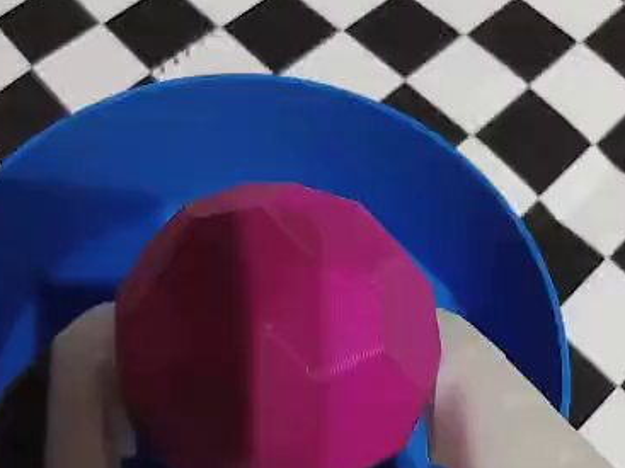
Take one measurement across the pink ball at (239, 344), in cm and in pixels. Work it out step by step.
Actual size ≈ 3.6 cm
Opposite edges: (116, 344), (440, 344)
Size in the image = 440 − 116 = 324 px
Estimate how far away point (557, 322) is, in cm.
13.1
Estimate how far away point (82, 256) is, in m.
0.180
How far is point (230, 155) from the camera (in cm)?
17.5
